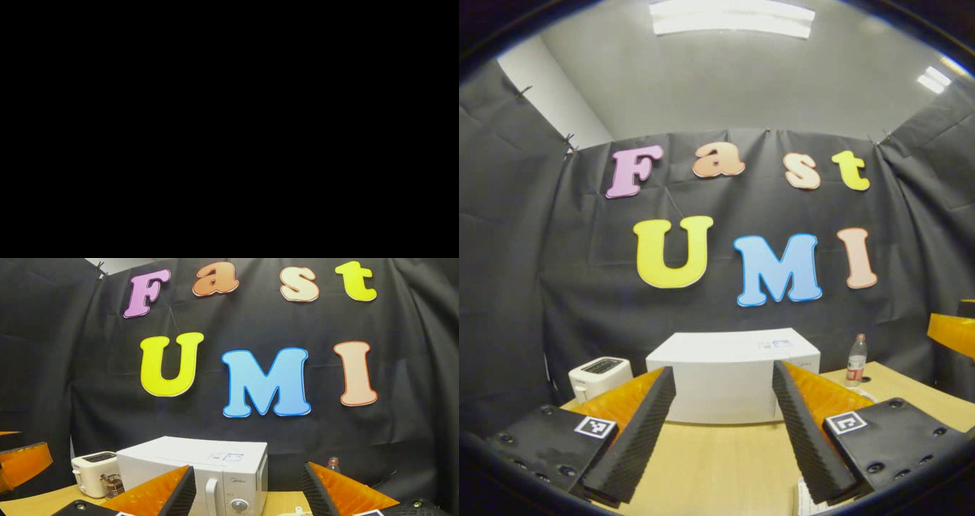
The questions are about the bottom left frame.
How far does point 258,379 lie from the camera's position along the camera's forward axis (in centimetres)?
84.7

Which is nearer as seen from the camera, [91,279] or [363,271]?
[363,271]

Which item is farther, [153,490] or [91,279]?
[91,279]

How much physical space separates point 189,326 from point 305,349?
53.3 cm

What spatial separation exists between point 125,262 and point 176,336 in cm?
182.9

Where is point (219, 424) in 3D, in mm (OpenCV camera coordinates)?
(-42, 170, 857)

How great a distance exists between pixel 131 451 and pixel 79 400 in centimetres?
77.4

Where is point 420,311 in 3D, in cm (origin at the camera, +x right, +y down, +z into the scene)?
(85.8, -38.1, 63.1)

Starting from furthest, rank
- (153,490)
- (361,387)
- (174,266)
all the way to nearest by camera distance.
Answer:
(174,266)
(361,387)
(153,490)

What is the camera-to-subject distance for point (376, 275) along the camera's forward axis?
2.537 ft

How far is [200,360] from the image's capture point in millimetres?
909

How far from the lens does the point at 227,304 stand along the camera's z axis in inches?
36.37

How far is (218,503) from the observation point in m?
0.465

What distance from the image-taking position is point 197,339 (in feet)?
3.018

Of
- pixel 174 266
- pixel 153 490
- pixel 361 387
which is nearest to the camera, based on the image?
pixel 153 490

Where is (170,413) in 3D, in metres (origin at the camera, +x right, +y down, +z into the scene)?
(-0.258, 0.130, 0.906)

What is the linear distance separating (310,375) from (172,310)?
0.737m

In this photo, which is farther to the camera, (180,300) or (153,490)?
(180,300)

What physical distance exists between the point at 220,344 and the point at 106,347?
2.141 ft

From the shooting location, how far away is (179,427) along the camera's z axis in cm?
88.9

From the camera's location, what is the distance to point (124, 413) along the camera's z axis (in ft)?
3.135

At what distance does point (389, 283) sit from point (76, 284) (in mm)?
1856

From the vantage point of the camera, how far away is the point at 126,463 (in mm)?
531
